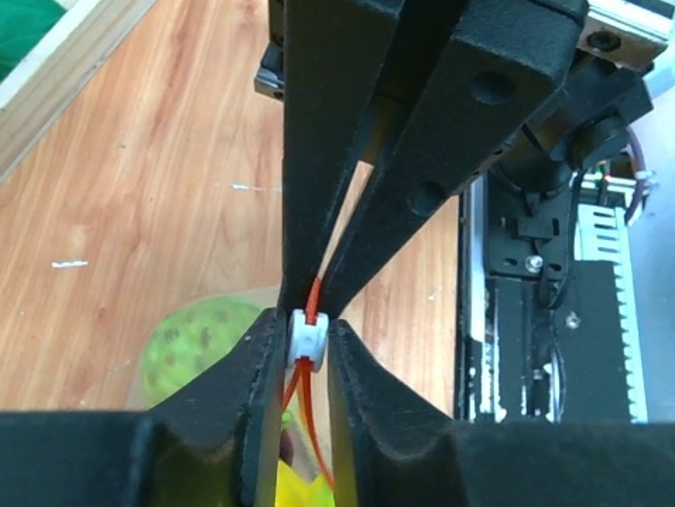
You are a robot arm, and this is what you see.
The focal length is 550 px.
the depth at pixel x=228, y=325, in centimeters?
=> 39.2 cm
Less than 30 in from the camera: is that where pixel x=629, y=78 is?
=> yes
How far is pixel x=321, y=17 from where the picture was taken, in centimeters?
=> 9.8 cm
